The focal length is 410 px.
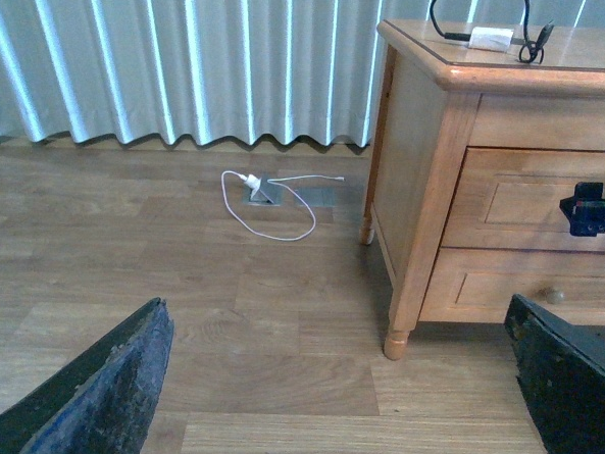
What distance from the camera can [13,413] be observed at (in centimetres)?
6.2

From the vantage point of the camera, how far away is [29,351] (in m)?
0.722

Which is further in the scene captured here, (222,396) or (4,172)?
(4,172)

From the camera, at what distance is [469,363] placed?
2.416 ft

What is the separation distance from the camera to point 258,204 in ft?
3.910

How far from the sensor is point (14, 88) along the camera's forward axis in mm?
1323

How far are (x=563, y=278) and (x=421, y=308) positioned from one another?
0.689 feet

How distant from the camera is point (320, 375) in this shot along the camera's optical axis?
0.705 metres

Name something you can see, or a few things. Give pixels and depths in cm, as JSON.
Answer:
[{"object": "floor", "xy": [223, 340], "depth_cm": 76.6}]

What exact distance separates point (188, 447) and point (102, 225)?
0.678 metres

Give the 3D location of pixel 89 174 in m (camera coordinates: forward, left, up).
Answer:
(1.299, 0.691, 0.168)

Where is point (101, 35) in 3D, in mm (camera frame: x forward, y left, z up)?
(1244, 622, 593)

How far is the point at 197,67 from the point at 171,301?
825mm

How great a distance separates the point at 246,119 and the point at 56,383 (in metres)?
1.437

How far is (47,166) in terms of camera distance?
1.332 meters

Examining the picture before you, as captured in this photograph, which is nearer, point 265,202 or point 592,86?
point 592,86

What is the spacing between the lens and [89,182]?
125.3 centimetres

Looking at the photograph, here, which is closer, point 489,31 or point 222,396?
point 489,31
